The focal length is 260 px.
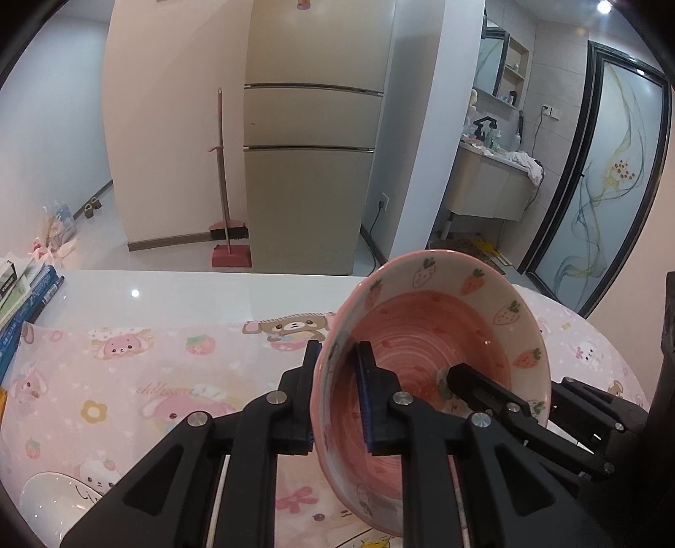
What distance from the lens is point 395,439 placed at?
2.56 inches

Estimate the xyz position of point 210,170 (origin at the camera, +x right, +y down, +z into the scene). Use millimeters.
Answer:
(-719, -634, 1269)

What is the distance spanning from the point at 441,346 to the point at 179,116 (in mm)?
1570

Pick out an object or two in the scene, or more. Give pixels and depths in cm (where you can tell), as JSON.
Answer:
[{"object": "cartoon-print pink cloth", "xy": [139, 371], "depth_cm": 18.5}, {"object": "white bowl", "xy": [55, 506]}, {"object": "pink strawberry-print ceramic bowl", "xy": [439, 337], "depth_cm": 14.7}]

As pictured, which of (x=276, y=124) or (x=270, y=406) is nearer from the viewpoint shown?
(x=270, y=406)

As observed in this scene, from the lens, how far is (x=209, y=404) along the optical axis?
0.181m

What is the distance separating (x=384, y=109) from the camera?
130.4 cm

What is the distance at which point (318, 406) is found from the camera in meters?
0.078

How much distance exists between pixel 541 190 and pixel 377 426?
2171mm

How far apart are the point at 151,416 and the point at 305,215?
1044 millimetres

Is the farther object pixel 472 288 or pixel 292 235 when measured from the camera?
pixel 292 235

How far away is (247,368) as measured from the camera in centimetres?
21.4

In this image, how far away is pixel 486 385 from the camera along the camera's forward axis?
0.111m

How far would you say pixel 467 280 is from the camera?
0.428 feet

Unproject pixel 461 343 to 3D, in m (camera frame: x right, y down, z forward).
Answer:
(0.077, 0.038, 0.143)

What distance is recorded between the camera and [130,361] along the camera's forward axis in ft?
0.620

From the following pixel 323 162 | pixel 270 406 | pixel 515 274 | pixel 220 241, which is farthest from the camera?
pixel 515 274

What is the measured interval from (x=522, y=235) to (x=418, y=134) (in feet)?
4.416
